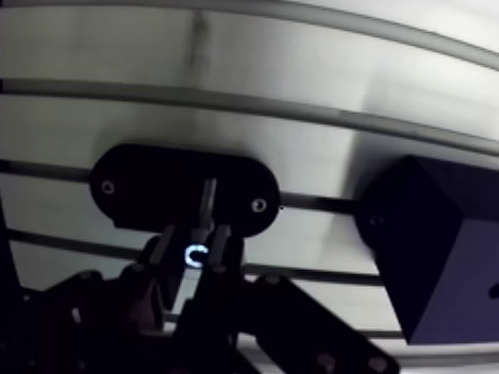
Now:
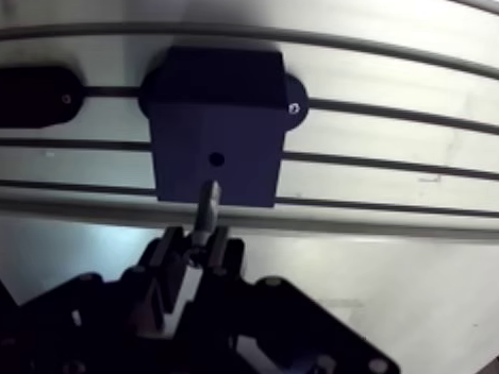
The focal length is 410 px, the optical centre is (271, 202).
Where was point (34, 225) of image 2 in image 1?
hidden
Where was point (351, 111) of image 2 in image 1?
out of view
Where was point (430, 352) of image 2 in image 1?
out of view
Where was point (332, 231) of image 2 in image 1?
[492, 362]
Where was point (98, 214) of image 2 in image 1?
hidden
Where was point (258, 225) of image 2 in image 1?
[425, 364]
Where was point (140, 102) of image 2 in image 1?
[358, 222]
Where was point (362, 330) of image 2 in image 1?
out of view
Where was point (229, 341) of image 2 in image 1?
on the gripper
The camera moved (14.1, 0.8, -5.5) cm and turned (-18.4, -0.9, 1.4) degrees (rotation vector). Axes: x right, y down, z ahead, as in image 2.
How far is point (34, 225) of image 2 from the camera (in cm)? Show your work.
In image 1: hidden, so can't triangulate
Depth by eye ≈ 35.4 cm
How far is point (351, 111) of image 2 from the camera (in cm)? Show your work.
In image 1: out of view, so can't triangulate
Depth by eye ≈ 29.1 cm
